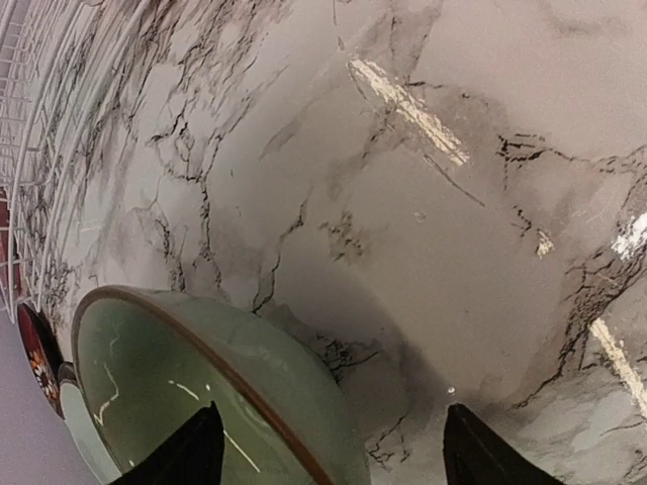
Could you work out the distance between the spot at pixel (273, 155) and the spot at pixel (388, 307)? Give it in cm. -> 6.5 cm
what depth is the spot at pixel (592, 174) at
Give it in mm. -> 72 mm
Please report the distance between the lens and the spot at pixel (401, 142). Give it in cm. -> 9.6 cm
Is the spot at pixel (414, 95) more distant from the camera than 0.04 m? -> yes
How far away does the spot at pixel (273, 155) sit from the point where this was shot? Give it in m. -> 0.116 m
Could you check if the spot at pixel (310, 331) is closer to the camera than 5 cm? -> no
